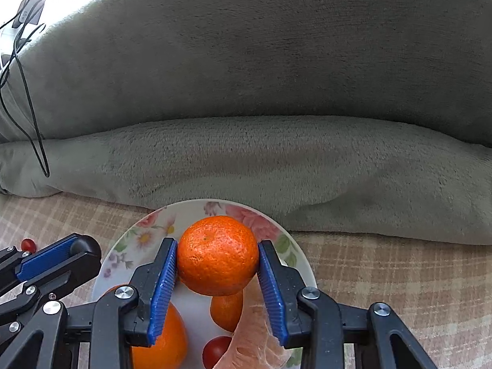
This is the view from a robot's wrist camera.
Suppose a robot must pull the floral plate at x=140, y=242, not push it, so it ends up further off-centre in the image. Which side of the floral plate at x=140, y=242 should the gripper hold, left or right? left
A scan reads the image's pixels row by row starting from the bottom. Which does it reach first, the pomelo segment or the tangerine at x=218, y=255? the pomelo segment
